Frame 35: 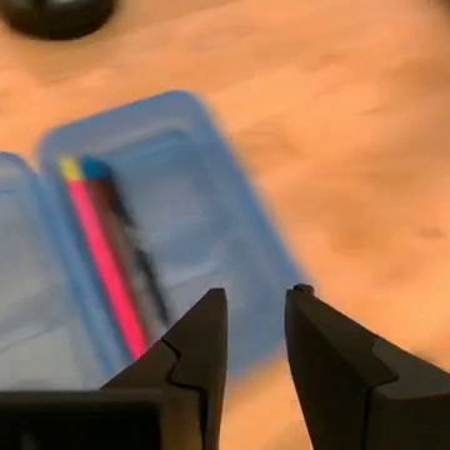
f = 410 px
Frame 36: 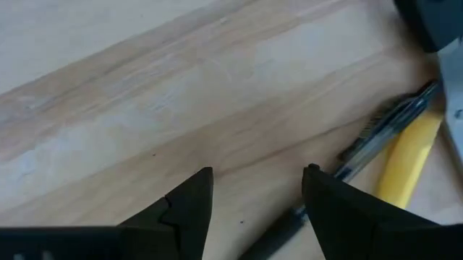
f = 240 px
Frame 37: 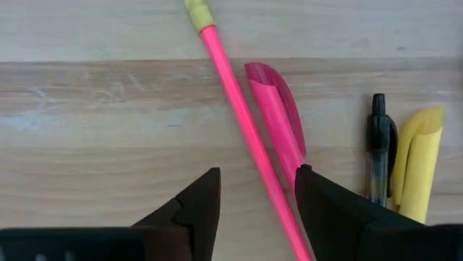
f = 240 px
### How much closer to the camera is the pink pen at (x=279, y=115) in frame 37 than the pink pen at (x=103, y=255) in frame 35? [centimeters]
19.2 centimeters

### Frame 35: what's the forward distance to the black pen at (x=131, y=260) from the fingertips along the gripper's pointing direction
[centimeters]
19.3 centimeters

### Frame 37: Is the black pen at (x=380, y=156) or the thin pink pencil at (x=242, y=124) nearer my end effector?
the thin pink pencil

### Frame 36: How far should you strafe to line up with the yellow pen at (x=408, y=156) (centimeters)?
7.9 centimeters right

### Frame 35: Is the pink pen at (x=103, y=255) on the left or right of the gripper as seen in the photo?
left

